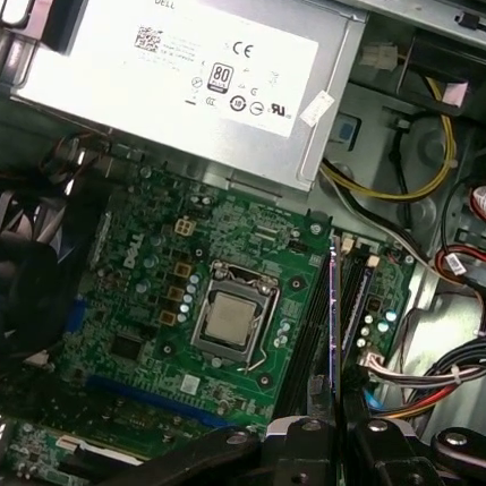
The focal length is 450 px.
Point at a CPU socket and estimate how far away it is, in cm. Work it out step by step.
Location: (243, 296)
Edge pixels: (223, 359), (248, 270)
Apparent size = √((248 - 223)² + (359 - 270)²) = 92 px
Physical size ≈ 6.7 cm
Depth = focal length × physical size / apparent size = 450 × 6.7 / 92 = 32.8 cm
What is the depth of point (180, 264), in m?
0.322
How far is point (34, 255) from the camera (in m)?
0.226
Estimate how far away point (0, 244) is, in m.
0.203
